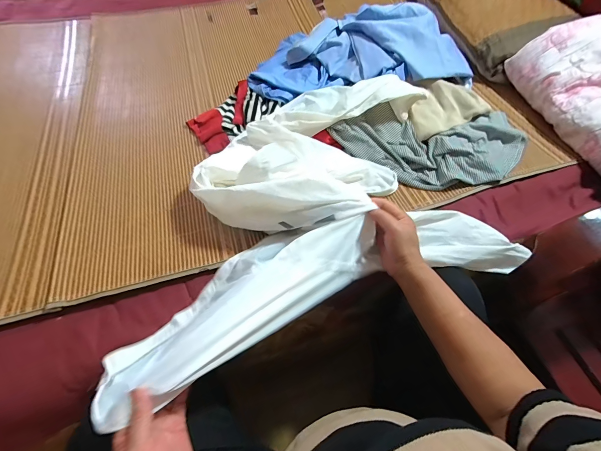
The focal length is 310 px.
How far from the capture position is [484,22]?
80.3 cm

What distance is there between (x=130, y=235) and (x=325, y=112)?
1.416ft

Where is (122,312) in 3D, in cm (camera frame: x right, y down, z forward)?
(-26.7, 13.1, 47.9)

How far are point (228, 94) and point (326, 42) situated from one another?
0.889ft

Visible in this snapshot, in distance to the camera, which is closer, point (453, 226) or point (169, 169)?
point (453, 226)

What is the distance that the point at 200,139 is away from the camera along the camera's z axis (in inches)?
26.50

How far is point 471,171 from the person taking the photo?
58.5cm

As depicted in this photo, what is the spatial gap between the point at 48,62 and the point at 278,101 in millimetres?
629

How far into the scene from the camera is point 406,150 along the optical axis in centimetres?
61.6

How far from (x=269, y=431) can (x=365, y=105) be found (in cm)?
75.8

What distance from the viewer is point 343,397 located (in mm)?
815

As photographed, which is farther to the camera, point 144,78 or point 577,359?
point 144,78

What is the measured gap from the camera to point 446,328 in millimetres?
415

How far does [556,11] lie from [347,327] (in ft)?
3.38

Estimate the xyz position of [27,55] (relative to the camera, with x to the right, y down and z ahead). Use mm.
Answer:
(-705, -442, 848)

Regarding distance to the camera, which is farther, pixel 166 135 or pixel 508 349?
pixel 166 135

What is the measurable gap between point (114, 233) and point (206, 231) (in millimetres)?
163

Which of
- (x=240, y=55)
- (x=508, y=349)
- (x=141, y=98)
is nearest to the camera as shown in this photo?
(x=508, y=349)

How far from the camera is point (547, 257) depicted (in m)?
0.46

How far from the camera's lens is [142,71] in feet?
2.75

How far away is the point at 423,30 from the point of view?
0.70m

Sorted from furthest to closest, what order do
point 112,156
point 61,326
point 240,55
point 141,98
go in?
point 240,55, point 141,98, point 112,156, point 61,326

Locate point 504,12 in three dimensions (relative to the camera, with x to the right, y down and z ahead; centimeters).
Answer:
(55.4, -57.7, 81.1)
